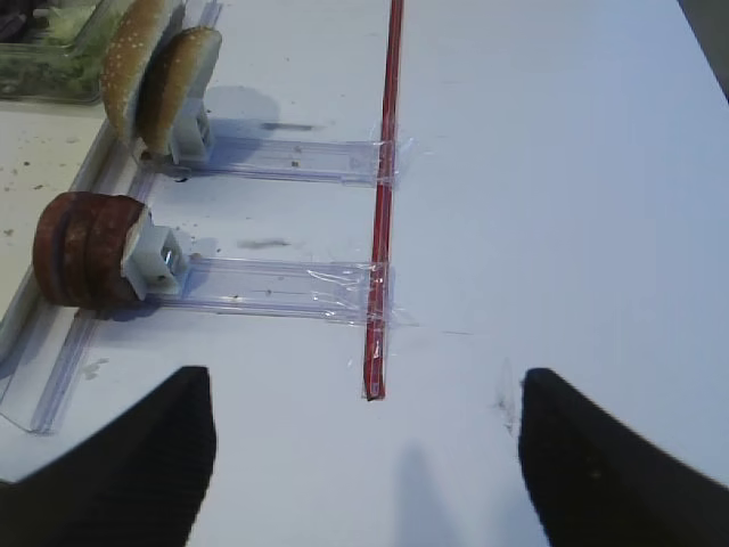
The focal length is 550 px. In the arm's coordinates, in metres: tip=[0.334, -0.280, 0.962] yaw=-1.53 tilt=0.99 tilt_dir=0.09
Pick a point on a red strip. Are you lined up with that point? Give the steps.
Red strip: at (383, 205)
Spot straight below the gripper: (388, 537)
Gap right in the image ≈ 0.000 m
Gap up in the image ≈ 0.202 m
Image right, in the arm's axes = (cos(yaw), sin(yaw)) = (cos(-1.53), sin(-1.53)) = (0.041, -0.999)
Image up, in the arm's axes = (-sin(yaw), cos(yaw)) = (0.999, 0.041)
Move = gap right · image right + gap up · image up = 0.000 · (0.041, -0.999) + 0.202 · (0.999, 0.041) = (0.202, 0.008) m
Target = tip + move = (0.334, -0.280) + (0.202, 0.008) = (0.536, -0.272) m
Length of the move = √(0.202² + 0.008²) = 0.202 m
Lined up (within 0.02 m)? 0.202 ≥ 0.02, so no
